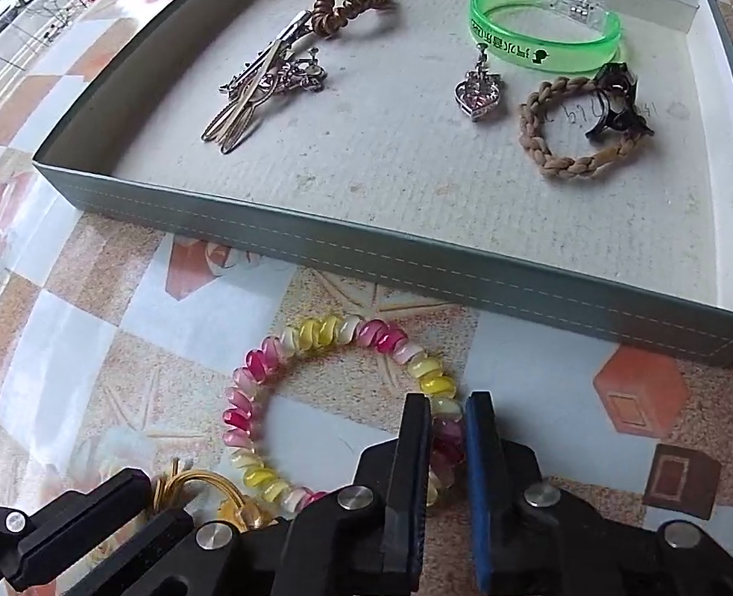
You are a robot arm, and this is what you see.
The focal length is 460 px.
Is point (199,22) nearer the camera than point (438,162) is?
Answer: No
Between point (199,22) and point (438,162), how far is it, in cm? Digits only.
Answer: 18.9
Report the depth value at point (280,292). Report lengths in cm. Digits only.
Answer: 15.4
Estimate depth: point (309,528). Report lengths in cm. Digits only.
Answer: 7.3
For the log: distance between point (280,292) and point (321,298), in cm? Digits only.
Answer: 1.5
What's the depth to point (682,258), in cm? Digits only.
Answer: 13.1
